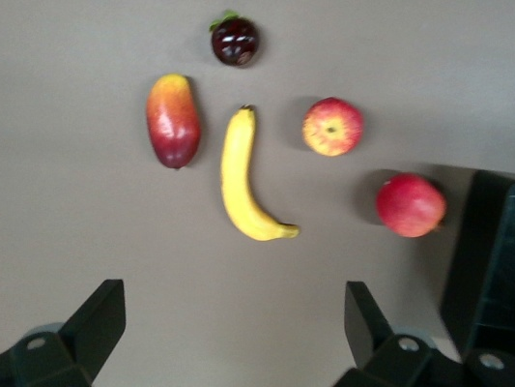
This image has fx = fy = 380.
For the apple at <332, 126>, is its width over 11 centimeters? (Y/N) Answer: N.
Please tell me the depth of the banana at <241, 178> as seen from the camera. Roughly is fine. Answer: Around 49 centimeters.
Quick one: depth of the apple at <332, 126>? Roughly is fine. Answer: Around 44 centimeters.
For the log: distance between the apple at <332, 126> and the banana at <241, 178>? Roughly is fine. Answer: Around 14 centimeters.
